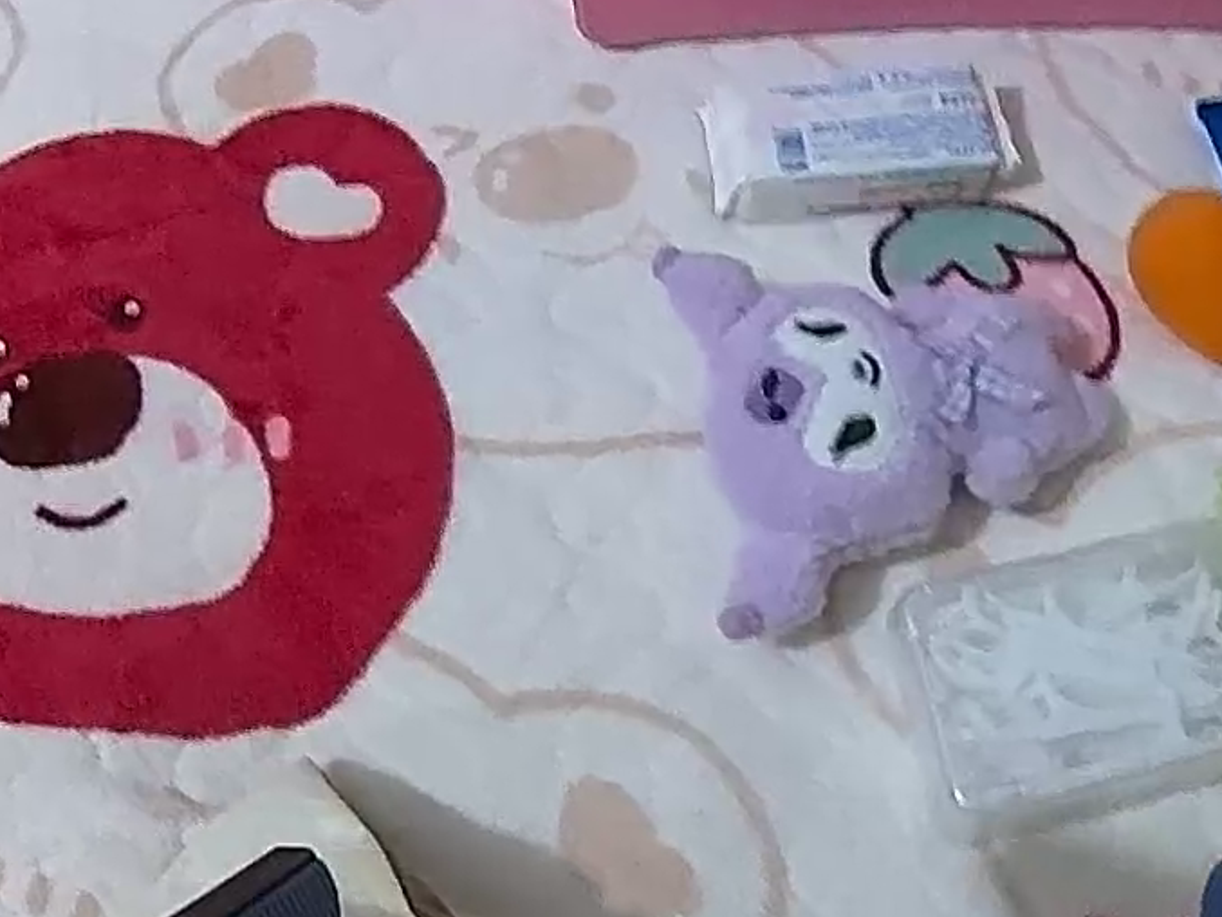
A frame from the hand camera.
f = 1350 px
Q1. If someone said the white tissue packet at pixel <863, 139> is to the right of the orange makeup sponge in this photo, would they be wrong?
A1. yes

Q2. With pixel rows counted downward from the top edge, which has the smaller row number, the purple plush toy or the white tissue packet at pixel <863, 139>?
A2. the white tissue packet

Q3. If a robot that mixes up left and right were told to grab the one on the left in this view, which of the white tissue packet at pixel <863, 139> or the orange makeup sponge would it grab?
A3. the orange makeup sponge

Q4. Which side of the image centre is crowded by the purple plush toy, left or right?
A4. right

